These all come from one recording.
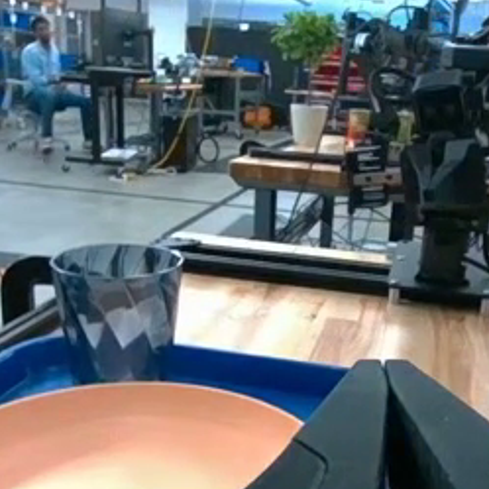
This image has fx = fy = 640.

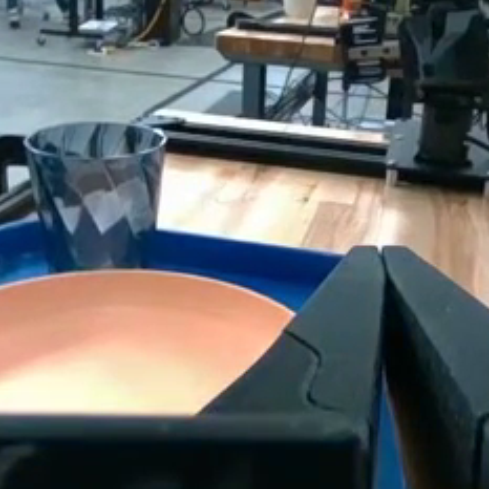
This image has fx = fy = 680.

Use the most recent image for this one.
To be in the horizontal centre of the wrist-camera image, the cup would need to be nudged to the right.
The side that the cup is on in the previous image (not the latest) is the left.
